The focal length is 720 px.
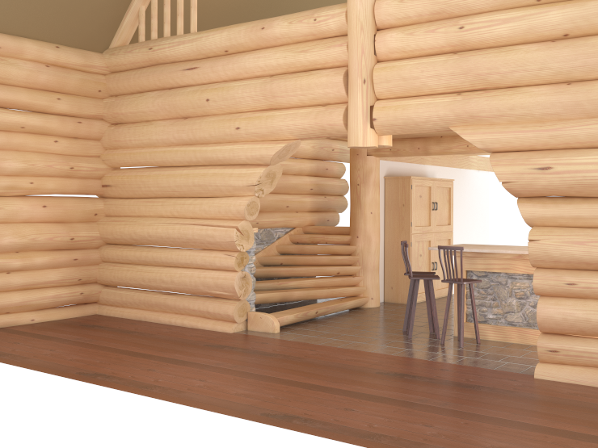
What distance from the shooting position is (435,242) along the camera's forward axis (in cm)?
1412

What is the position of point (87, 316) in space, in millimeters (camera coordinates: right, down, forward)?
(-3458, 1522, 11997)

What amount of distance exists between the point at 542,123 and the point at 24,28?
25.6ft

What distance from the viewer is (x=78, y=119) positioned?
1183 centimetres

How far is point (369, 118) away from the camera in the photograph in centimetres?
897

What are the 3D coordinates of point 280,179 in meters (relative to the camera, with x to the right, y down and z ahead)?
(-0.33, -0.81, 13.11)

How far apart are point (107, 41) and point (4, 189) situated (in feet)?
9.96

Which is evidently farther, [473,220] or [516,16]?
[473,220]

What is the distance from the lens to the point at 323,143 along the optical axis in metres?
14.0

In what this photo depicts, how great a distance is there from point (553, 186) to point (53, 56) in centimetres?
795

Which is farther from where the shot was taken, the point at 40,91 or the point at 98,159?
the point at 98,159

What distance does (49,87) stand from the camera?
1146 centimetres

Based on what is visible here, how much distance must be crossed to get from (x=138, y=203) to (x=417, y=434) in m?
7.34

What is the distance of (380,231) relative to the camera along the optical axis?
44.6ft

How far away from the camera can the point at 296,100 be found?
975cm

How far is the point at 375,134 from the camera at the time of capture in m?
9.03

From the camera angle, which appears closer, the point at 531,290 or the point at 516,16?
the point at 516,16

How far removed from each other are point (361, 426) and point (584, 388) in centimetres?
264

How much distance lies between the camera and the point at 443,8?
8.37 metres

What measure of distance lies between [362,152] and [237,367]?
5.83m

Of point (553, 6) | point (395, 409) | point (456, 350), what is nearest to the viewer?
point (395, 409)

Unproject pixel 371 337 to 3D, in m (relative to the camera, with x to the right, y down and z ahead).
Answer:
(1.02, 1.59, 10.07)

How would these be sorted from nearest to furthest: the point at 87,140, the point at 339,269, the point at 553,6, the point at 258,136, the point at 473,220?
1. the point at 553,6
2. the point at 258,136
3. the point at 87,140
4. the point at 339,269
5. the point at 473,220
